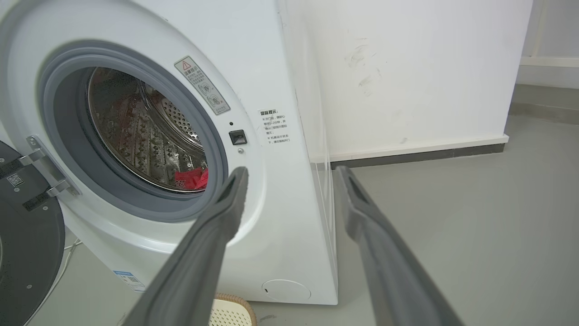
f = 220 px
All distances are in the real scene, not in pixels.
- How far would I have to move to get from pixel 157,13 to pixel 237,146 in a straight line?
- As the crow flies, pixel 157,13 to pixel 237,146 is 7 inches.
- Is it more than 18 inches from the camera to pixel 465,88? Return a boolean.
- true
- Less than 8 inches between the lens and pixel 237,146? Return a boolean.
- false
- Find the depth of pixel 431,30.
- Pixel 431,30 sits 27 inches from the camera.
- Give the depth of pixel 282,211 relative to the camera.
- From the look of it, pixel 282,211 is 15 inches from the camera.
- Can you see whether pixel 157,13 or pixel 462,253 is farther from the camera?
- In terms of distance to the camera, between pixel 157,13 and pixel 462,253 the larger belongs to pixel 462,253.
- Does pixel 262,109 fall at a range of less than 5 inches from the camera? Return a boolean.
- false
